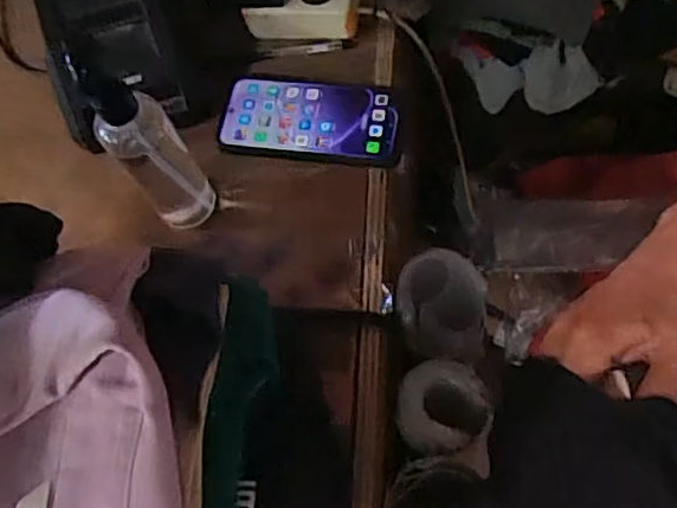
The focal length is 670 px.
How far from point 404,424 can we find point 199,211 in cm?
26.2

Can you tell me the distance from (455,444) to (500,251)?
0.429 meters

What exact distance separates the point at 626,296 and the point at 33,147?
0.549 m

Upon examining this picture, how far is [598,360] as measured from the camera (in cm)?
30.0

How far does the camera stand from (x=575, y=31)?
0.880 m

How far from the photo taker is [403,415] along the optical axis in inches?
24.10

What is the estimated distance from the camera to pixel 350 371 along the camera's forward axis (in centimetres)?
53.3

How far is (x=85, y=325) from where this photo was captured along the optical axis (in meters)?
0.220

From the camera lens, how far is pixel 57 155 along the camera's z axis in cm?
64.3

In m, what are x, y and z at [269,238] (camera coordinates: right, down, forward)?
(-0.056, -0.013, 0.563)

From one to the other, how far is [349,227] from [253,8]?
0.234m

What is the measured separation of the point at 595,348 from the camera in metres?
0.301

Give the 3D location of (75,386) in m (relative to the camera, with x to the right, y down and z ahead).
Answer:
(-0.082, 0.042, 0.220)

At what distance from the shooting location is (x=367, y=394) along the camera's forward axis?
1.749ft

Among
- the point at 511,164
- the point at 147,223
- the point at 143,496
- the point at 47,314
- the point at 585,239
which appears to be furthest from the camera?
the point at 511,164

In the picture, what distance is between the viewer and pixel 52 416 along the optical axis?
22.2 cm

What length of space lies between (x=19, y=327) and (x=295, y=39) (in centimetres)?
48.8

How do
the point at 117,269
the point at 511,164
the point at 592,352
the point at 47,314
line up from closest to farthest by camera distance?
the point at 47,314
the point at 117,269
the point at 592,352
the point at 511,164

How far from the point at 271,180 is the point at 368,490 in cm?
27.4

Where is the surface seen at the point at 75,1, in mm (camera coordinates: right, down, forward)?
(-227, -219, 604)

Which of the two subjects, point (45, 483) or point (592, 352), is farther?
point (592, 352)

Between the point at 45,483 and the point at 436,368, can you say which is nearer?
the point at 45,483

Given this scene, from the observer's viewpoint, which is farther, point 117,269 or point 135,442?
point 117,269
